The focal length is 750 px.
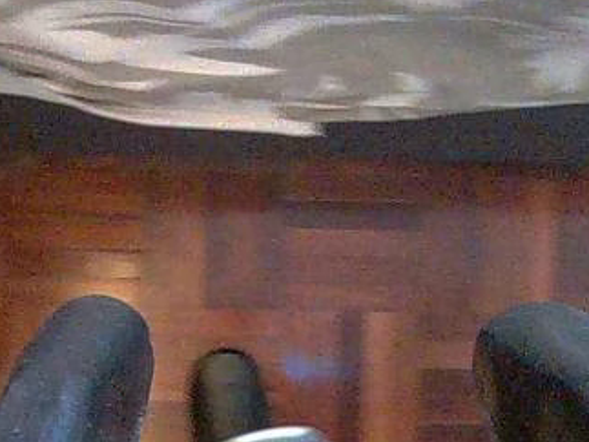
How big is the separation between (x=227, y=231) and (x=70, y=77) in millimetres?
306

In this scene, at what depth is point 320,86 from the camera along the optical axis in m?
0.390

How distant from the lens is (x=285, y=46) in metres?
0.343

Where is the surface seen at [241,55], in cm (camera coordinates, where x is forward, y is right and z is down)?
(35.1, -2.5, -7.7)

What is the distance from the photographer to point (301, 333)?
26.44 inches

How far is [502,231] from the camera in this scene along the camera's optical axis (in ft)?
2.304

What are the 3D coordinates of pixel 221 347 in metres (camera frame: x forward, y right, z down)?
(0.661, -0.068, 0.117)

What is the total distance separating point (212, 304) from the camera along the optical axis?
2.181ft

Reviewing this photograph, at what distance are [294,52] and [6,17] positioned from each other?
0.419ft

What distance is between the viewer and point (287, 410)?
0.666 m

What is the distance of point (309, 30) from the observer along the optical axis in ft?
1.077

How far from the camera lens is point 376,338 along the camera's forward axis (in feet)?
2.230

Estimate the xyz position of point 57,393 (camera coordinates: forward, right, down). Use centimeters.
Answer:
(7.0, -2.3, 1.7)

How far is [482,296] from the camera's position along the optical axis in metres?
0.698

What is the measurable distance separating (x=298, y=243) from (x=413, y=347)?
146 millimetres

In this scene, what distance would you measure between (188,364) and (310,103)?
1.092 ft

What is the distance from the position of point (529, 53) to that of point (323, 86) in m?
0.102
